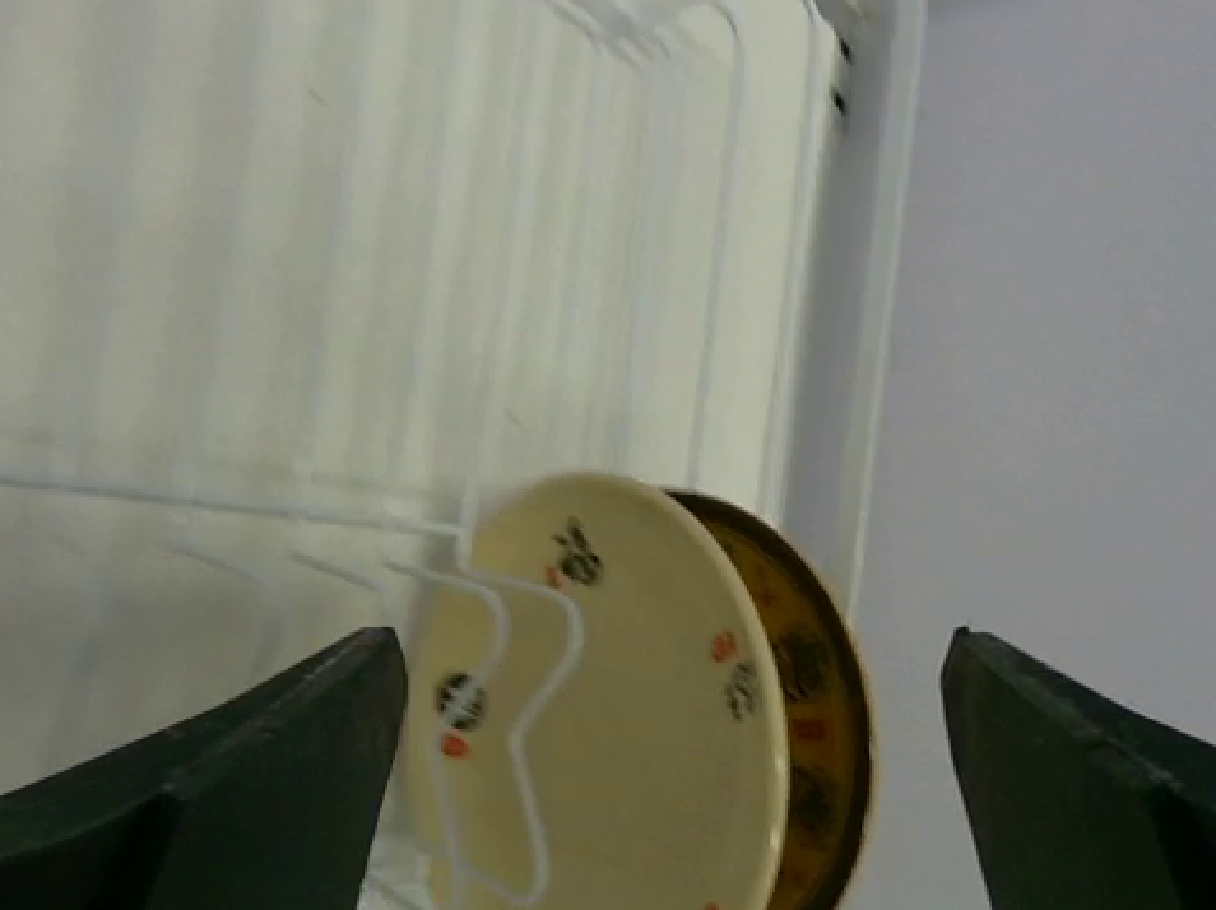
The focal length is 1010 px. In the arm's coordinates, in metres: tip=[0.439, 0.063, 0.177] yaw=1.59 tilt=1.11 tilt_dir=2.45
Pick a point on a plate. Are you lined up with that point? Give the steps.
Plate: at (656, 755)
Where the gripper would land if it went straight down: (129, 551)
Gap right in the image ≈ 0.091 m
Gap up in the image ≈ -0.058 m
Image right, in the arm's axes = (cos(yaw), sin(yaw)) = (cos(1.59), sin(1.59)) = (-0.019, 1.000)
Image up, in the arm's axes = (-sin(yaw), cos(yaw)) = (-1.000, -0.019)
Move = gap right × image right + gap up × image up = 0.091 × (-0.019, 1.000) + (-0.058) × (-1.000, -0.019) = (0.056, 0.092) m
New position = tip + move = (0.439, 0.063) + (0.056, 0.092) = (0.495, 0.155) m
Distance to move = √(0.056² + 0.092²) = 0.108 m
Lined up (within 0.02 m)? 0.108 ≥ 0.02, so no
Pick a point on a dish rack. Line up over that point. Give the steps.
Dish rack: at (294, 233)
Where the gripper would land if it went straight down: (129, 551)
Gap right in the image ≈ 0.051 m
Gap up in the image ≈ 0.086 m
Image right, in the arm's axes = (cos(yaw), sin(yaw)) = (cos(1.59), sin(1.59)) = (-0.019, 1.000)
Image up, in the arm's axes = (-sin(yaw), cos(yaw)) = (-1.000, -0.019)
Move = gap right × image right + gap up × image up = 0.051 × (-0.019, 1.000) + 0.086 × (-1.000, -0.019) = (-0.087, 0.049) m
New position = tip + move = (0.439, 0.063) + (-0.087, 0.049) = (0.352, 0.112) m
Distance to move = √((-0.087)² + 0.049²) = 0.100 m
Lined up before the move (within 0.02 m)? 0.100 ≥ 0.02, so no
